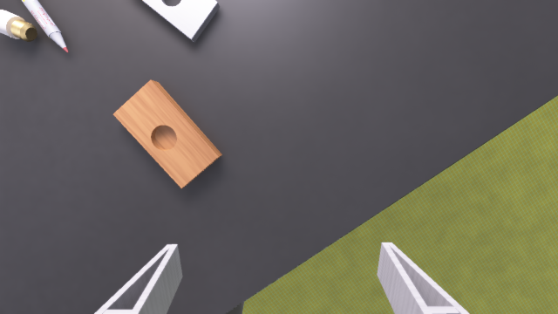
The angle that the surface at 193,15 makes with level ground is 0 deg.
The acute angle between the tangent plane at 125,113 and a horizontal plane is 0 deg.
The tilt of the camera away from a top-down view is 8 deg.
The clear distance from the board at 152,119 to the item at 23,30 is 11 centimetres.
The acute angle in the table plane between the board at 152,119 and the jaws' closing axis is 50 deg.
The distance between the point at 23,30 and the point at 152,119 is 14 centimetres.
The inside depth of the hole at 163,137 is 1 centimetre.
